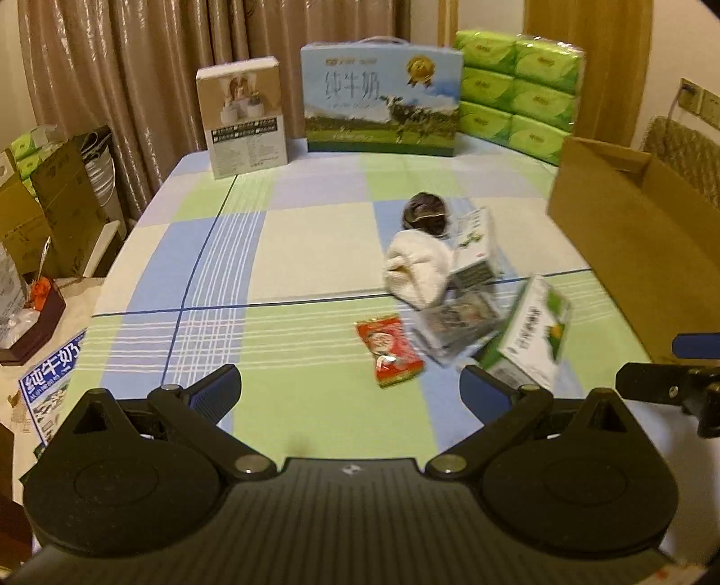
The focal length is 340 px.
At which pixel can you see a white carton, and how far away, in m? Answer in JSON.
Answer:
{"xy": [245, 117], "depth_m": 0.461}

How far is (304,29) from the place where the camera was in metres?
1.031

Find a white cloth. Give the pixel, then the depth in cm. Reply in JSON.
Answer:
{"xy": [416, 270], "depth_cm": 29.6}

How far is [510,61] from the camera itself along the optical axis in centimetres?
48.8

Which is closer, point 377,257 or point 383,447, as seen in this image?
point 383,447

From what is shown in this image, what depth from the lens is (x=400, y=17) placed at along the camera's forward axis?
105.4cm

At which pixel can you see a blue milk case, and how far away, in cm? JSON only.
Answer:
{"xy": [383, 113], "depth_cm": 51.9}

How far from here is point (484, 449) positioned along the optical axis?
0.064 meters

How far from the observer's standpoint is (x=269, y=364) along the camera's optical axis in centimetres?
27.1

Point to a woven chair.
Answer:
(684,153)

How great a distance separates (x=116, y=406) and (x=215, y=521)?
0.051 meters

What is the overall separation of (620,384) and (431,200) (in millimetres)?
303

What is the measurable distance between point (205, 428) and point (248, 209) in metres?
0.412

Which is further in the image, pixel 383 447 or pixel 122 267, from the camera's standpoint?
pixel 122 267

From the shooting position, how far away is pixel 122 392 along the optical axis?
241 mm

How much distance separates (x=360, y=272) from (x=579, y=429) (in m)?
0.296

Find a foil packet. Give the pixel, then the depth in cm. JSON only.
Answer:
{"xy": [459, 322], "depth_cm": 27.3}

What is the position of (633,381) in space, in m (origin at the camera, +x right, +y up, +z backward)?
(0.143, -0.048, -0.121)

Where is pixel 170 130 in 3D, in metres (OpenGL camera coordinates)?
(-0.803, 0.693, -1.214)

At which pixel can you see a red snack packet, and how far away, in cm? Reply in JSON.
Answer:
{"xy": [389, 351], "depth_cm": 26.3}

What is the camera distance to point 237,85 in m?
0.420

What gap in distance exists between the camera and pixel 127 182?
4.091 ft

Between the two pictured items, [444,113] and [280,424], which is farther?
[444,113]
